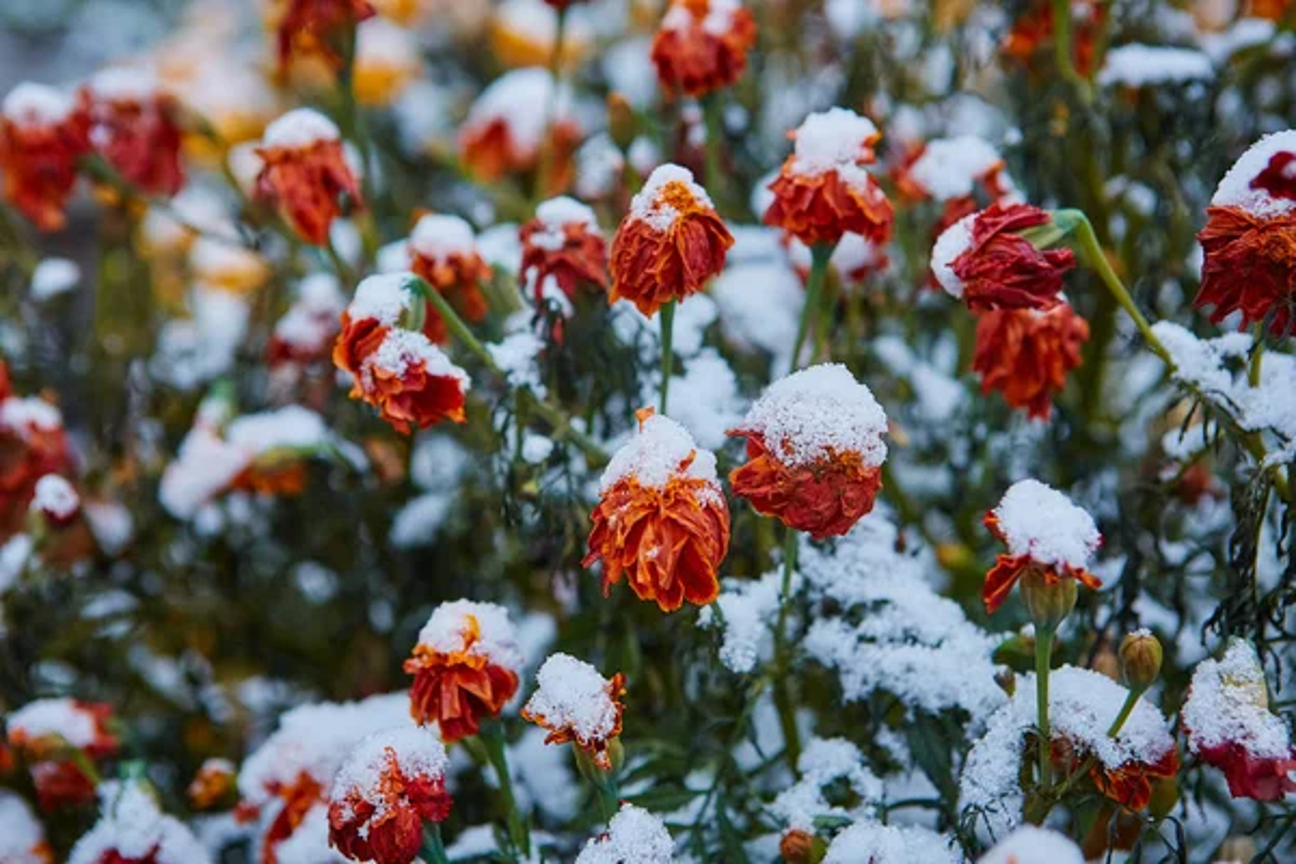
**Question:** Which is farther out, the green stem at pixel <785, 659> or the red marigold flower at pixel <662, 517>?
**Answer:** the green stem

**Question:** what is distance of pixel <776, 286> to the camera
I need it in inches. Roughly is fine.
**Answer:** roughly 33 in

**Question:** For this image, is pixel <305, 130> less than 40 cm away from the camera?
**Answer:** no

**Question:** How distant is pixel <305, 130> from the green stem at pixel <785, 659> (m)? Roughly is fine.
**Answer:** roughly 0.28 m

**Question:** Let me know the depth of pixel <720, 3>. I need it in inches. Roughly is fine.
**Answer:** roughly 29 in

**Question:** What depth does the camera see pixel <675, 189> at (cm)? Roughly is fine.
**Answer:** roughly 61 cm

